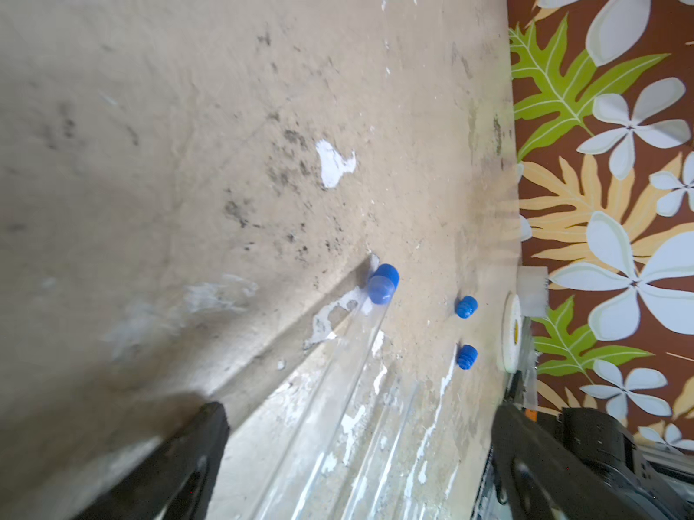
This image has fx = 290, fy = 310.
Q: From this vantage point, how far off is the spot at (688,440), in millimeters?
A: 561 millimeters from the camera.
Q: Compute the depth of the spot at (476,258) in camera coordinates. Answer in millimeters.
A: About 336 millimeters from the camera.
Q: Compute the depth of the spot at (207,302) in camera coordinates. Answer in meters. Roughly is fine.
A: About 0.10 meters.
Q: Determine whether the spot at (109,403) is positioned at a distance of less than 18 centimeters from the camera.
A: yes
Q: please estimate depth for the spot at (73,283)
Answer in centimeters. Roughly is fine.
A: Roughly 7 centimeters.
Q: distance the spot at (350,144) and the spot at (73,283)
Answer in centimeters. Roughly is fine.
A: Roughly 12 centimeters.
